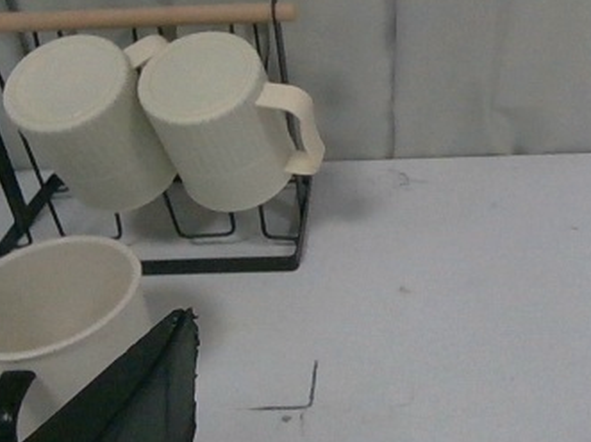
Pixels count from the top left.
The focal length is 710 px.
1. Are my fingertips within 0.22 m of the cup at 49,316? (Y/N)
N.
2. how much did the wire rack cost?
can't tell from a photo
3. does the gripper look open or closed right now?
it looks open, with its dark fingers apart around the cup at the lower left.
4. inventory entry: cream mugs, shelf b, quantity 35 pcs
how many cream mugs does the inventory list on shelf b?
35 pcs
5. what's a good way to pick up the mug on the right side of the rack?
grip it gently by the handle and lift it slowly so it doesn't catch on the rack's wires.
